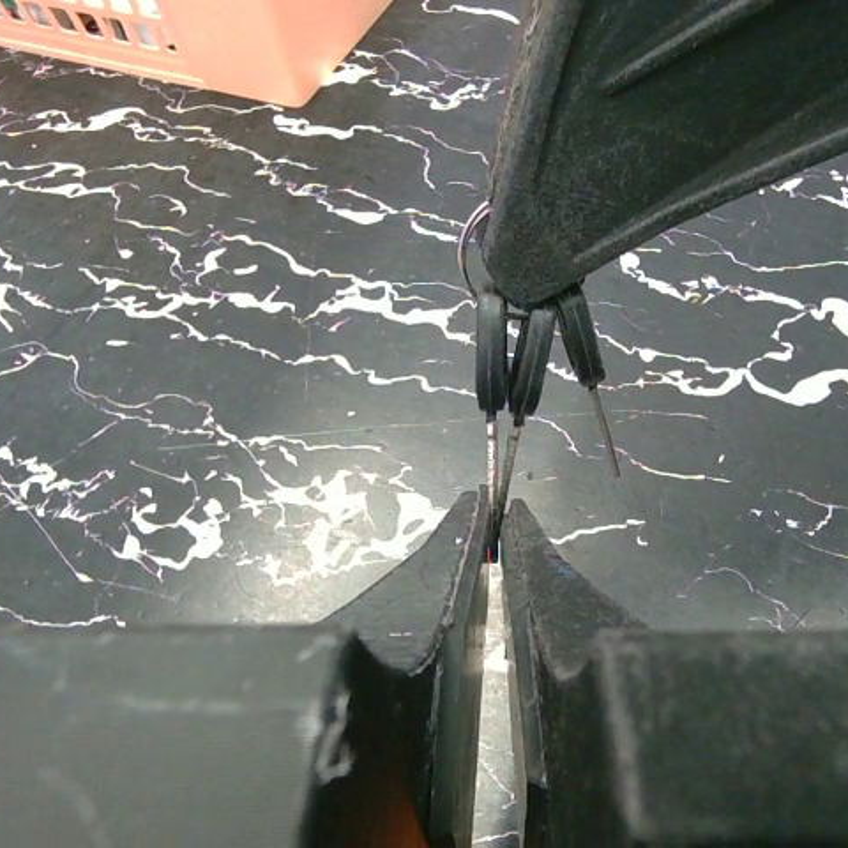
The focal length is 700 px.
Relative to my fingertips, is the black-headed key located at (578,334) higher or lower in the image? In the image, the black-headed key located at (578,334) appears higher than the fingertips.
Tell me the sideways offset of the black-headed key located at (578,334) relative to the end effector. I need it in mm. Estimate: 15 mm to the right.
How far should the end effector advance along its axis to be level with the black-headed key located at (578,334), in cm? Still 1 cm.
